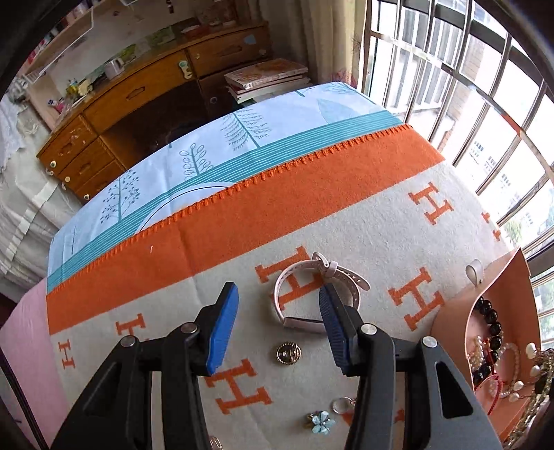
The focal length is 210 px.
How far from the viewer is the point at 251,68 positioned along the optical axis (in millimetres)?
594

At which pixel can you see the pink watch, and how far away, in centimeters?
(312, 294), 16.6 centimeters

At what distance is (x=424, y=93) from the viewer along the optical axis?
2.992 ft

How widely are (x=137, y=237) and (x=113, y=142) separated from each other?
2.938ft

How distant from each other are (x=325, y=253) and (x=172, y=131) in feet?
3.506

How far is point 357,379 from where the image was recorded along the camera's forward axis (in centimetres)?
13.1

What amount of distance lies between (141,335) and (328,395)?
0.180 meters

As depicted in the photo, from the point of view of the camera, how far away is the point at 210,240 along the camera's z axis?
0.650ft

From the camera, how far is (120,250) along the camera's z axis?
20.8 cm

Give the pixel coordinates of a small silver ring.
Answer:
(341, 405)

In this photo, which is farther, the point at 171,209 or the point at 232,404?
the point at 171,209

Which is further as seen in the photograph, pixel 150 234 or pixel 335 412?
pixel 150 234

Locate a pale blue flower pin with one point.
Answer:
(321, 421)

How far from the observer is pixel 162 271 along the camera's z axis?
19.0cm

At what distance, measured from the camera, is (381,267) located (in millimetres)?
167

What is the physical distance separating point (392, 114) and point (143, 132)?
109.9 cm

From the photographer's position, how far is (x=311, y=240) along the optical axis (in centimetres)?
18.6

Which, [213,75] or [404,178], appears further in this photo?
[213,75]

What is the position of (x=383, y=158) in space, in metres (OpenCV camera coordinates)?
(0.127, -0.090, 0.217)

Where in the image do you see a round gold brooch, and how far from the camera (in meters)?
(288, 353), 0.146 meters

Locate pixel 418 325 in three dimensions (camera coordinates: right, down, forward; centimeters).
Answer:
(12.2, 7.8, 14.1)
